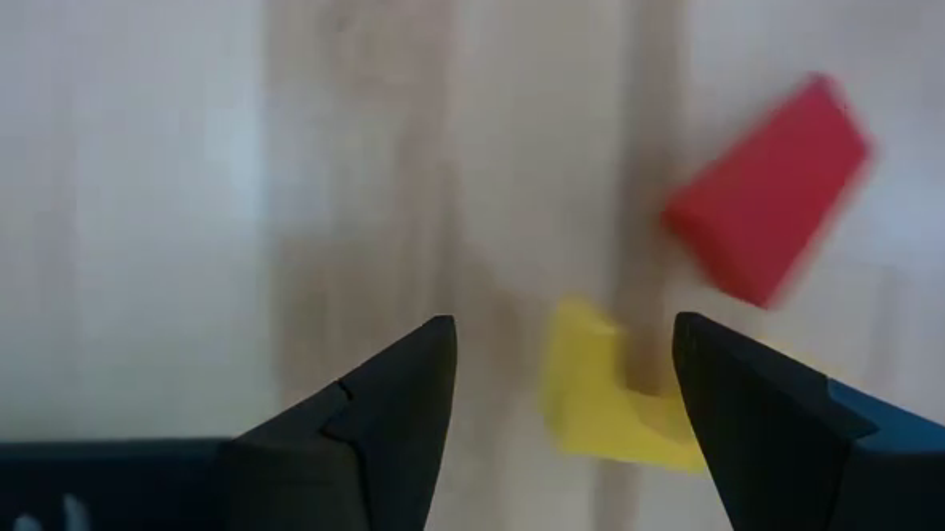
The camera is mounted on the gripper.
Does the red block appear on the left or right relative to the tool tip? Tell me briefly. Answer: I'm going with right.
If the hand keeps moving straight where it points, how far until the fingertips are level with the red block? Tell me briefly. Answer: 2.3 cm forward.
